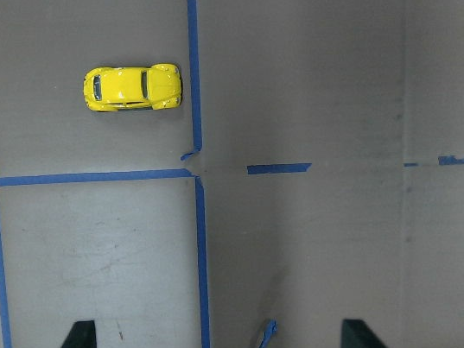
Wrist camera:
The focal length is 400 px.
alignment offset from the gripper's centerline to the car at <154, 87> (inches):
left 2.0 / up 5.0
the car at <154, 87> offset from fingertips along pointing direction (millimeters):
282
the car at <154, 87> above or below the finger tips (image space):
above
